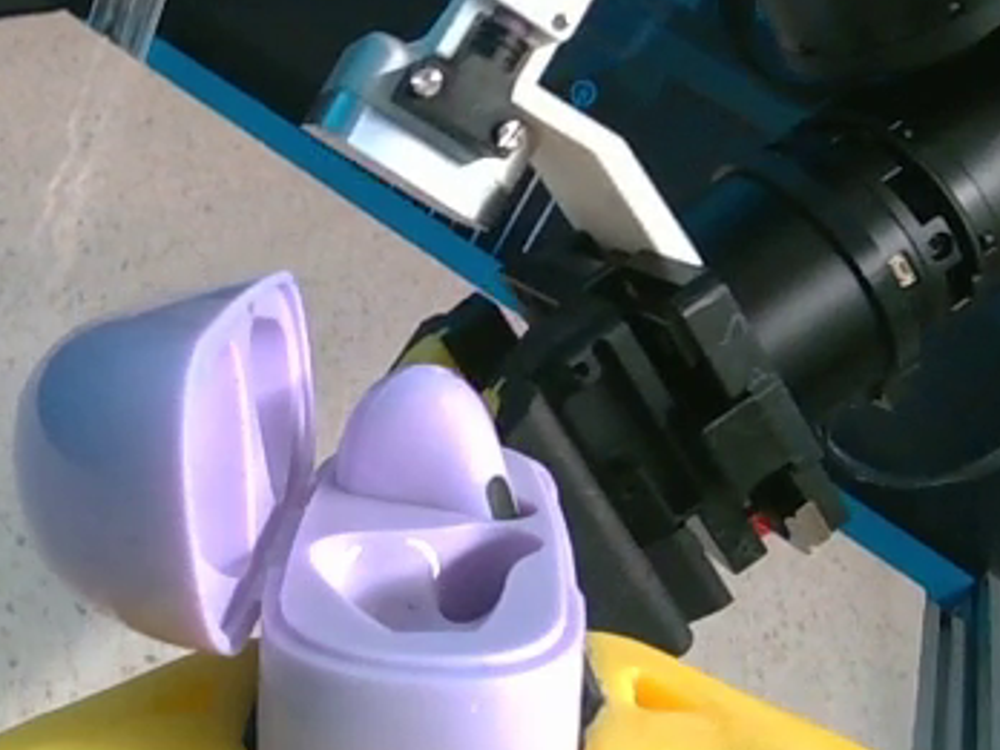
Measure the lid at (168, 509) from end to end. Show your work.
True span: about 2.2 cm
Opposite edges: (155, 308), (178, 643)
Span in pixels = sqrt((178 - 155)^2 + (643 - 308)^2) = 336 px
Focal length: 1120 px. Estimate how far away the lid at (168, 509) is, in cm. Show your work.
Distance from the camera = focal length * true span / span in pixels = 1120 * 2.2 / 336 = 7.3 cm
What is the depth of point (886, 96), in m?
0.241
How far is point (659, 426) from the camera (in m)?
0.209
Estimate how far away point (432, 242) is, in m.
0.796
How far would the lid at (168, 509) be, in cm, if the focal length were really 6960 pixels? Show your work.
Distance from the camera = focal length * true span / span in pixels = 6960 * 2.2 / 336 = 45.6 cm
